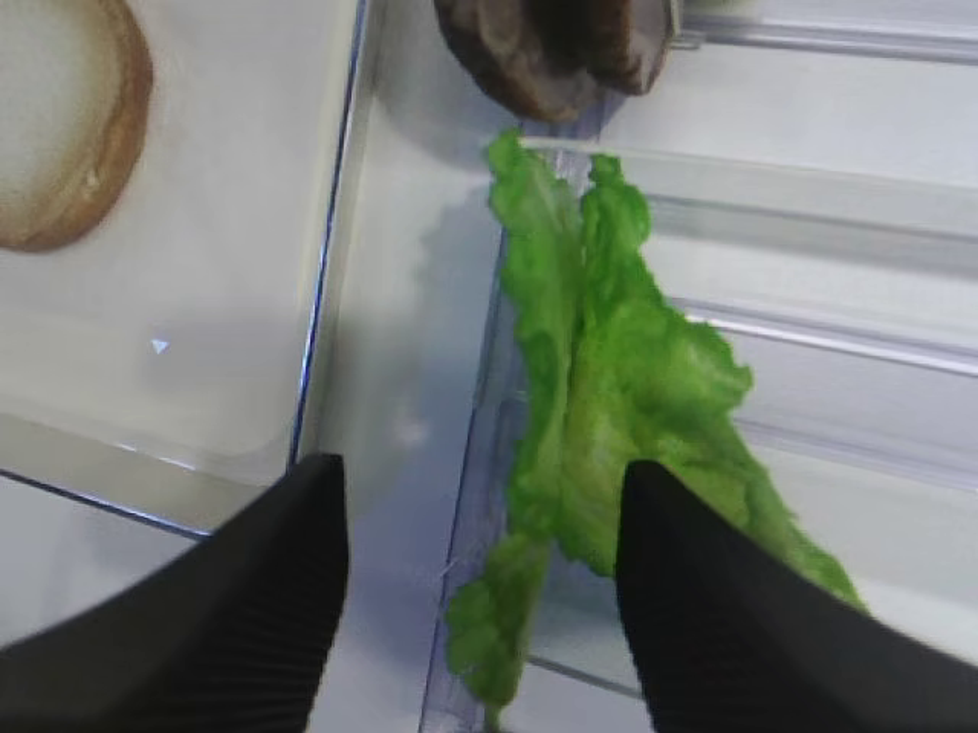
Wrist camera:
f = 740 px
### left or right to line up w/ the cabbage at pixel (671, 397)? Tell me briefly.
Pretty sure it's right.

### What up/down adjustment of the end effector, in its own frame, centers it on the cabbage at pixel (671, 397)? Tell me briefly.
I'd say 1.8 centimeters up.

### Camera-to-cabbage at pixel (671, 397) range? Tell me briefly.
Close to 11.5 centimeters.

